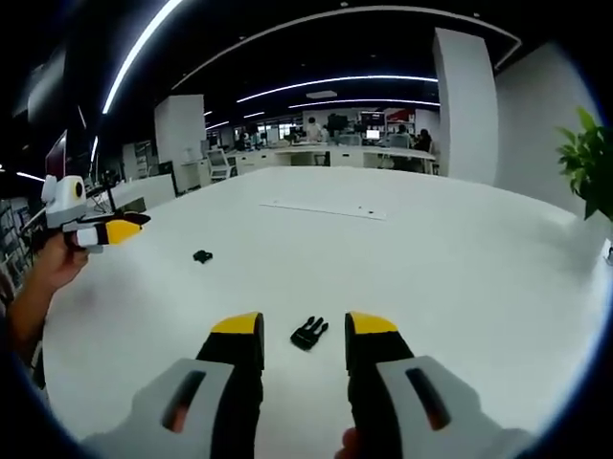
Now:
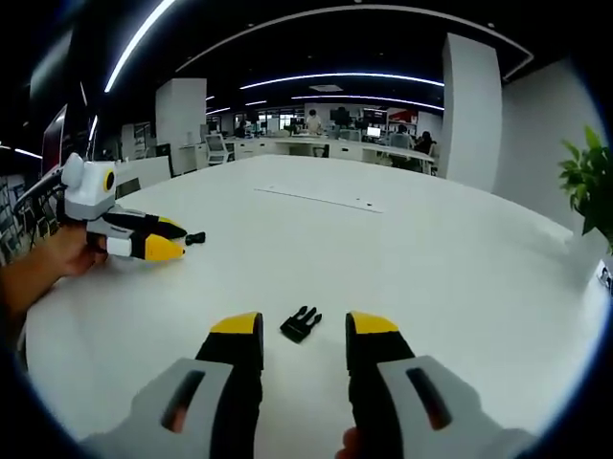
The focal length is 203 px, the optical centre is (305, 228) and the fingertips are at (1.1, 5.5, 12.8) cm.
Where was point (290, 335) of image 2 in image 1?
[299, 344]
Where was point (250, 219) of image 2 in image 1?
[254, 235]
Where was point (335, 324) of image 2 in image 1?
[339, 331]
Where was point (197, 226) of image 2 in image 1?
[203, 244]
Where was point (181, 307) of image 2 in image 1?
[191, 321]
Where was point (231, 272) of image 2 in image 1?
[238, 286]
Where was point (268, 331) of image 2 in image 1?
[279, 341]
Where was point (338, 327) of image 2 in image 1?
[343, 334]
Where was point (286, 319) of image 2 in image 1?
[296, 330]
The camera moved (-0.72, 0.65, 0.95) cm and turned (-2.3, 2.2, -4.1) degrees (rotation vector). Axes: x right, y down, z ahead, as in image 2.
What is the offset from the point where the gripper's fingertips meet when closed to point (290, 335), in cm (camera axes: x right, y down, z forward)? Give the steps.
Same point in image 1: (299, 344)
Lens distortion: too large to triangulate
Estimated depth: about 13.8 cm
Right of the camera: about -1.1 cm
Down from the camera: about 8.0 cm
From the fingertips = (right, down, depth) - fingertips = (-1.1, 8.0, 13.8) - (1.1, 5.5, 12.8) = (-2.2, 2.5, 1.0) cm
If I closed now, would that point be between the fingertips? no
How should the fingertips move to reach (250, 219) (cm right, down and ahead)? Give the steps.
Same point in image 1: (254, 235)
Lens distortion: small
Without the rotation = (254, 235) rotated by (2.3, -2.2, 4.1) degrees = (246, 223)
Disparity in x = 246 - 250 = -4 px, too small to triangulate
Estimated depth: about 32.2 cm
Right of the camera: about -8.9 cm
Down from the camera: about -1.5 cm
From the fingertips = (right, down, depth) - fingertips = (-8.9, -1.5, 32.2) - (1.1, 5.5, 12.8) = (-10.0, -7.0, 19.4) cm
If I closed now, would that point be between the fingertips? no
